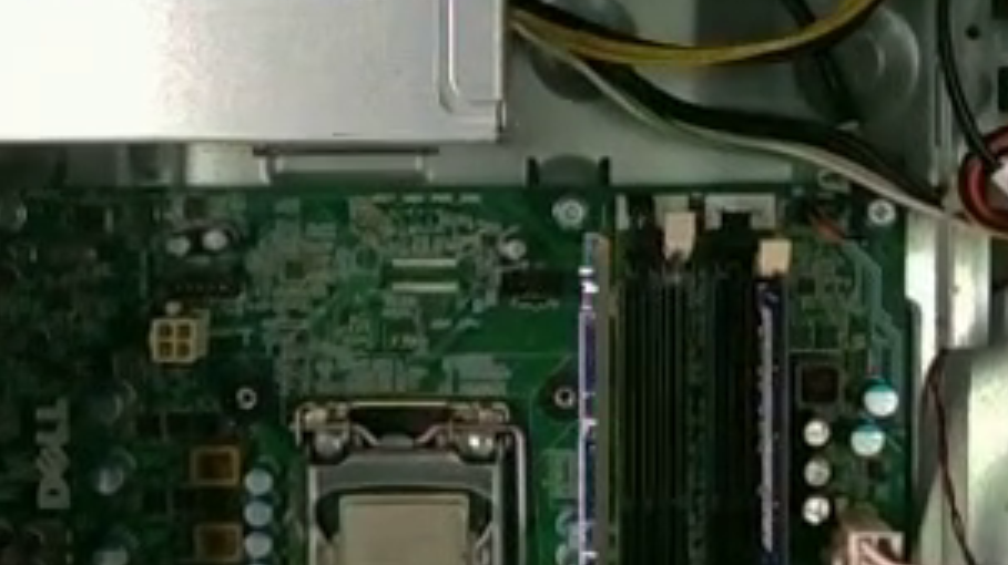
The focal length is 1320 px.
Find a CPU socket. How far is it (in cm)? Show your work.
Position in the image: (404, 476)
Edges: (311, 543), (507, 543)
Span in pixels = 507 - 311 = 196 px
Real span: about 4.5 cm
Distance from the camera = focal length * real span / span in pixels = 1320 * 4.5 / 196 = 30.3 cm
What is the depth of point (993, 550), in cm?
32.5
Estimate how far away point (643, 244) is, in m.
0.304
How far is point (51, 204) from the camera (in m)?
0.311
